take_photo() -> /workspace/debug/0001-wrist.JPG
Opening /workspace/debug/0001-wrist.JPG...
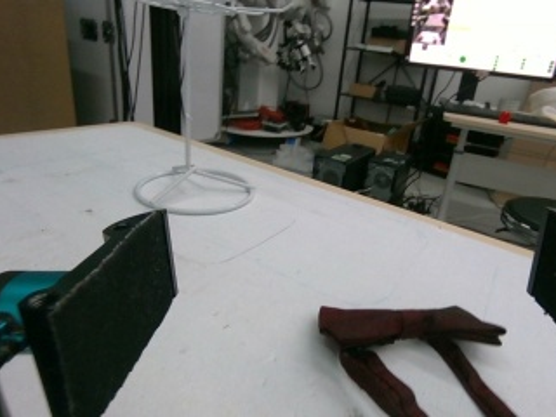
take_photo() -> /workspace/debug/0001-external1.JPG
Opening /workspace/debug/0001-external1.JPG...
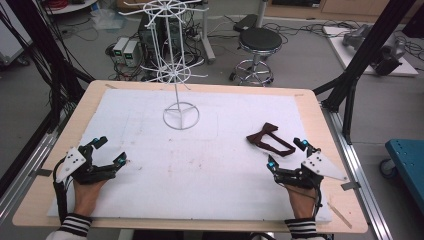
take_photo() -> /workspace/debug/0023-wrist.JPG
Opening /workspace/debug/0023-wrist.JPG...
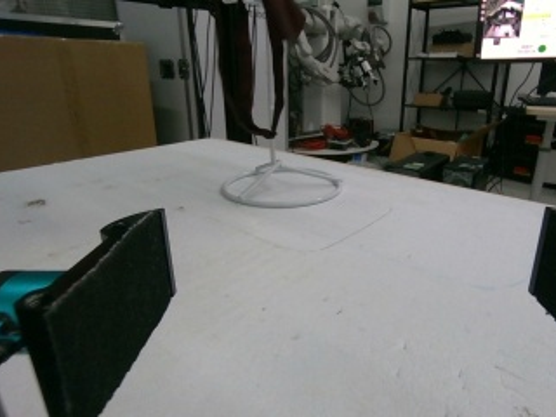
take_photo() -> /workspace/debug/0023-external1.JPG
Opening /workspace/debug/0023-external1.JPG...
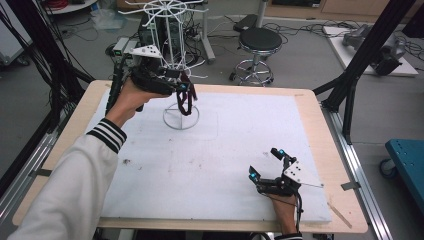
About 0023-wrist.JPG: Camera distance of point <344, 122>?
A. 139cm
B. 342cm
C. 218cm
B. 342cm
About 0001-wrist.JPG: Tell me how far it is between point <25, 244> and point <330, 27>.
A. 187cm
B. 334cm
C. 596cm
B. 334cm
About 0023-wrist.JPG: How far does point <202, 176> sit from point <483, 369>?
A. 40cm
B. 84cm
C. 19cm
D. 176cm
A. 40cm
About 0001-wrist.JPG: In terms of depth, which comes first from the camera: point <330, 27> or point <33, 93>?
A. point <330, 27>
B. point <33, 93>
B. point <33, 93>
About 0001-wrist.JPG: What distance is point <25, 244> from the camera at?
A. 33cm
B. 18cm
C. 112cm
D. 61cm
A. 33cm
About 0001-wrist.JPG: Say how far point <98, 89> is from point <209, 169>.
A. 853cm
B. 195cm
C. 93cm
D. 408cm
B. 195cm
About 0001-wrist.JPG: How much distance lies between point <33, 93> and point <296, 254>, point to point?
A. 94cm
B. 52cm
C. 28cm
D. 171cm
D. 171cm
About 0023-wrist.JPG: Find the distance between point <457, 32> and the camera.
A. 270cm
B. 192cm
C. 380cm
A. 270cm
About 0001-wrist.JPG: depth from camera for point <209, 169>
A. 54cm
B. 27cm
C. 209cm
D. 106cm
A. 54cm
